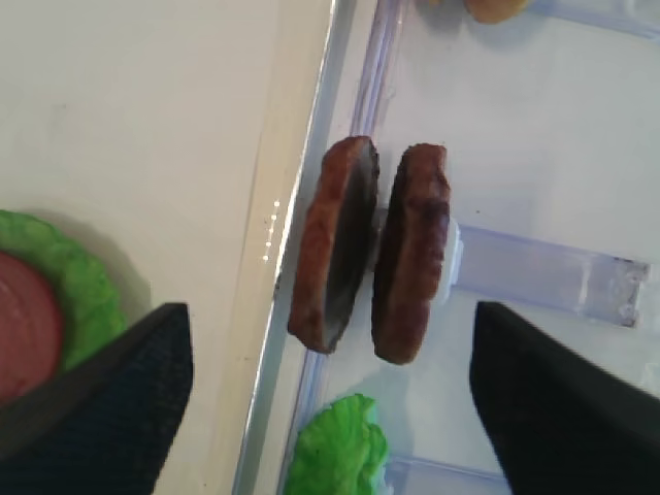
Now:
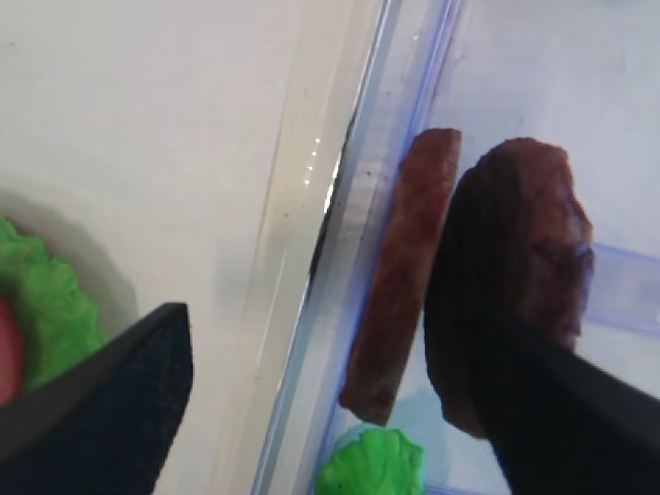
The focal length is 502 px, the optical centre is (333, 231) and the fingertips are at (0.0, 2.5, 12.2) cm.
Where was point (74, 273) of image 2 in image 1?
[104, 269]
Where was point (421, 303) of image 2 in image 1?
[333, 243]
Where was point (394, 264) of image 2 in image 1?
[314, 218]
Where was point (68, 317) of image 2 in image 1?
[97, 301]
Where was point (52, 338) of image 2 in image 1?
[84, 320]
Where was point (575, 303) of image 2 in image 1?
[436, 237]
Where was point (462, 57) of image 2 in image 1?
[393, 96]
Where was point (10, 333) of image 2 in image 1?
[53, 313]
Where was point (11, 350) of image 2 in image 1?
[54, 326]
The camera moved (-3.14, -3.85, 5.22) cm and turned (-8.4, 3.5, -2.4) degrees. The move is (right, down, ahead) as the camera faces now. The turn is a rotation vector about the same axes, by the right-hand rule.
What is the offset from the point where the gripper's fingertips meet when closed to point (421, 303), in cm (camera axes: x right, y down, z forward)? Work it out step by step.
Same point in image 1: (333, 243)
Lens distortion: small
With the camera's turn undone = (333, 243) rotated by (8.4, -3.5, 2.4) degrees = (303, 168)
Disparity in y = 168 - 303 = -135 px
Pixels from centre = 168 - 231 = -63 px
Depth = (focal length × move down - pixels from centre × move ahead) / disparity = (502 × (-3.85) - (-63) × 5.22) / (-135) = (-1932.7 - (-328.86)) / (-135) = -1603.84 / (-135) = 11.9 cm
Right of the camera = (x - centre x) × depth / focal length = (421 - 333) × 11.9 / 502 = 2.1 cm
Down from the camera = (y - centre y) × depth / focal length = (303 - 231) × 11.9 / 502 = 1.7 cm
From the fingertips = (right, down, depth) - fingertips = (2.1, 1.7, 11.9) - (0.0, 2.5, 12.2) = (2.1, -0.8, -0.3) cm
If I closed now, would that point be between the fingertips? maybe
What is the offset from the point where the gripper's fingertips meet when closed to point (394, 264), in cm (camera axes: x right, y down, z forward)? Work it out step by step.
Same point in image 1: (314, 218)
Lens distortion: small
With the camera's turn undone = (314, 218) rotated by (8.4, -3.5, 2.4) degrees = (285, 142)
Disparity in y = 142 - 264 = -122 px
Pixels from centre = 142 - 231 = -89 px
Depth = (focal length × move down - pixels from centre × move ahead) / disparity = (502 × (-3.85) - (-89) × 5.22) / (-122) = (-1932.7 - (-464.58)) / (-122) = -1468.12 / (-122) = 12.0 cm
Right of the camera = (x - centre x) × depth / focal length = (394 - 333) × 12.0 / 502 = 1.5 cm
Down from the camera = (y - centre y) × depth / focal length = (264 - 231) × 12.0 / 502 = 0.8 cm
From the fingertips = (right, down, depth) - fingertips = (1.5, 0.8, 12.0) - (0.0, 2.5, 12.2) = (1.5, -1.7, -0.2) cm
If I closed now, would that point be between the fingertips? maybe
